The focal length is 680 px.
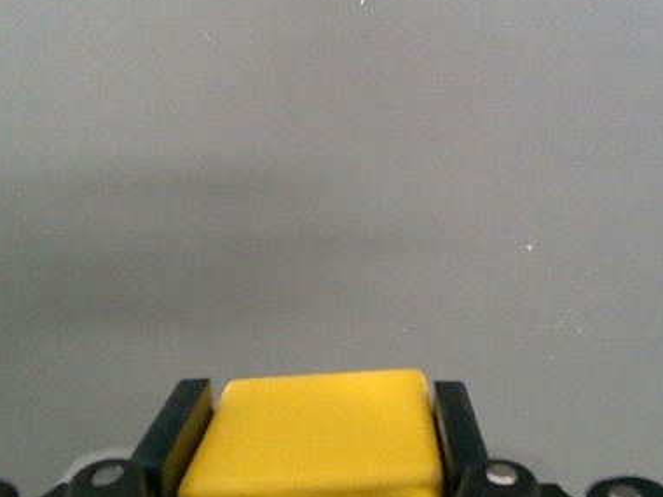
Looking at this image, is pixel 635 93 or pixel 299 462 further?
pixel 635 93

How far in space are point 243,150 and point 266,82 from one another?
0.058 meters

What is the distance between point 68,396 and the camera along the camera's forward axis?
63.0 centimetres

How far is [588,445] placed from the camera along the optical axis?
0.606 meters

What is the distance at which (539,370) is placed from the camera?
1.913 feet

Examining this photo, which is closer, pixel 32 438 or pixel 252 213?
pixel 252 213

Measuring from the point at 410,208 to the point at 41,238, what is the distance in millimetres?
311

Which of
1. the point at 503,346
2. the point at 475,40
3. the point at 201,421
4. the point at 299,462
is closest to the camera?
the point at 299,462

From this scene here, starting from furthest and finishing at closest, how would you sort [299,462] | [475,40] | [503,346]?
1. [503,346]
2. [475,40]
3. [299,462]

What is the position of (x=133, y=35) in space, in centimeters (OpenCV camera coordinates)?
(-15.2, -16.4, 51.0)

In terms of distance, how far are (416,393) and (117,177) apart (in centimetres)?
45.2

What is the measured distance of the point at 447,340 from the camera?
580mm

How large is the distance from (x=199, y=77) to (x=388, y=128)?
0.497 ft

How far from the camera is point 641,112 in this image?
499 millimetres

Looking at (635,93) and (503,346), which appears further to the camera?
(503,346)

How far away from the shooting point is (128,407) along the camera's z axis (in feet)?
2.061

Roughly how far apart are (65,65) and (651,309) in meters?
0.513

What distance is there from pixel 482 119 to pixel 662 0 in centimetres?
15.5

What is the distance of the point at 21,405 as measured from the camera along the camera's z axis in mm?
637

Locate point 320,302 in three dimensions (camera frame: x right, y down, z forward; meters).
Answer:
(-0.009, 0.045, 0.577)

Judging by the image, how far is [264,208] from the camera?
0.551m

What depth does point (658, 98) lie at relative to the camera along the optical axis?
19.46 inches

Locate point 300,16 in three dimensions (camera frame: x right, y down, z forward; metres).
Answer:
(-0.023, -0.174, 0.495)
